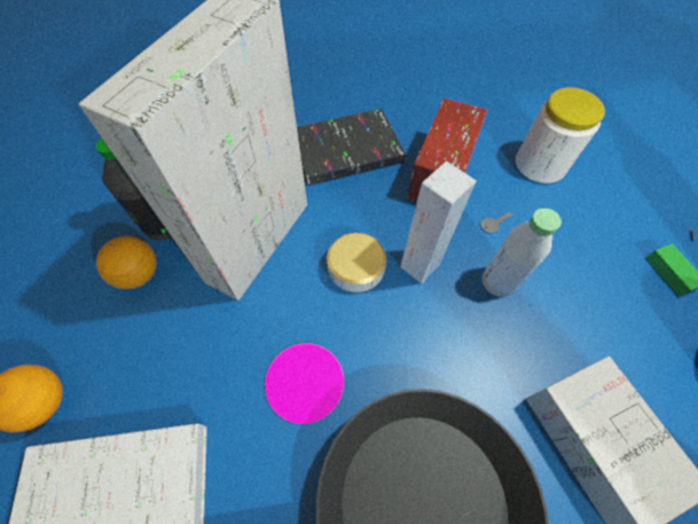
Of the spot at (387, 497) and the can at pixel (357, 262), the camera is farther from the can at pixel (357, 262).
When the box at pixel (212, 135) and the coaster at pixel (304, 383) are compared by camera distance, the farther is the coaster.
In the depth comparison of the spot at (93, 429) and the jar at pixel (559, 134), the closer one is the spot at (93, 429).
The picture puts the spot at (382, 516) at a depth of 43.9 cm.
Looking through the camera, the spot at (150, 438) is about 45.0 cm away.
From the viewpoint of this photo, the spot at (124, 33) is 88.1 cm away.
